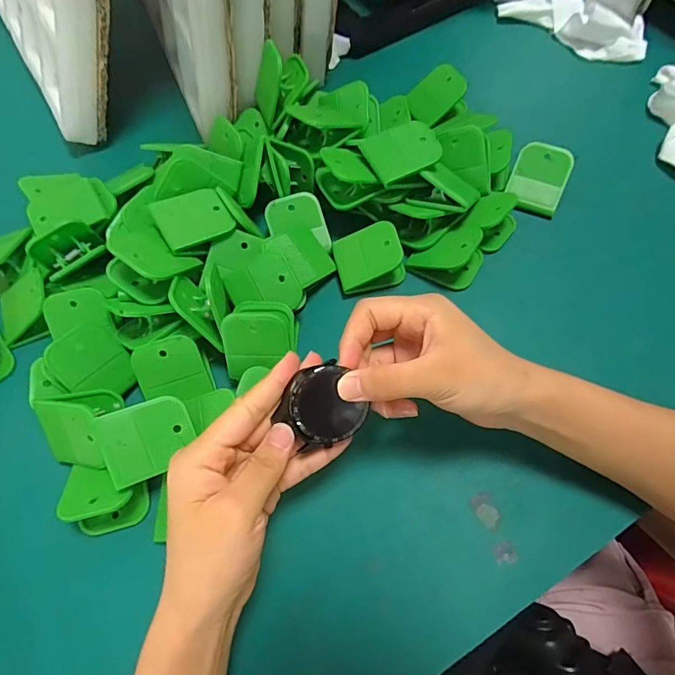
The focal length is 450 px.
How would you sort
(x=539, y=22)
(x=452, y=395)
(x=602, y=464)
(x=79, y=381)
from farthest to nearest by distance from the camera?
(x=539, y=22) > (x=79, y=381) > (x=602, y=464) > (x=452, y=395)

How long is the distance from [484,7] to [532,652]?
0.67 metres

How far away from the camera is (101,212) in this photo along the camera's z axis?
389 millimetres

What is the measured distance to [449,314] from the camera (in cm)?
24.8

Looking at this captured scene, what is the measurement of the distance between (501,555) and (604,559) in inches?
9.44

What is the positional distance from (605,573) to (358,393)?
374mm

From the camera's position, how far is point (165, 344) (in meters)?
0.33

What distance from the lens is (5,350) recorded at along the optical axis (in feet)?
1.23

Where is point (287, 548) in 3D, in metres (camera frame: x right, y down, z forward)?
(-0.031, 0.133, 0.271)

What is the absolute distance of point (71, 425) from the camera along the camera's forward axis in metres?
0.30

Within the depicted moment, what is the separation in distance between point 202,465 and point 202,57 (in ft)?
1.13

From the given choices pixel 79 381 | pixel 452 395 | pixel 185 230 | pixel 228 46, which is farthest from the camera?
pixel 228 46

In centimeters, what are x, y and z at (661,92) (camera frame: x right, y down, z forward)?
(30.3, -22.7, 42.5)

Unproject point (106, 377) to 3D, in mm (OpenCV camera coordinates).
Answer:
(-167, 31, 334)

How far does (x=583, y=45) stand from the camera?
1.619 feet

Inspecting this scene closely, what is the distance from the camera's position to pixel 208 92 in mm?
418

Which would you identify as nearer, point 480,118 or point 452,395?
point 452,395

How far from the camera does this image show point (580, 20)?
1.578 feet

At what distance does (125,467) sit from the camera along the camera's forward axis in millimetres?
285

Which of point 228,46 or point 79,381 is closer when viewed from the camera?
point 79,381

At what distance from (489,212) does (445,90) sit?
157 mm

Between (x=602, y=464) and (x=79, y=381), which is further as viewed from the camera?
(x=79, y=381)

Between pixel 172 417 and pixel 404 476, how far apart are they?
16.1cm
